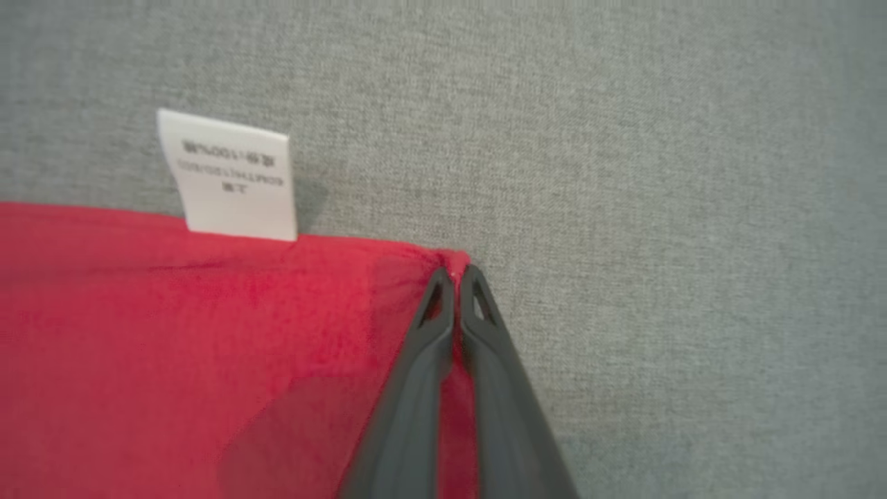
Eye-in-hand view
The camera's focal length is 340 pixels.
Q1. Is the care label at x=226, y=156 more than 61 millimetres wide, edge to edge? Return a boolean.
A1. False

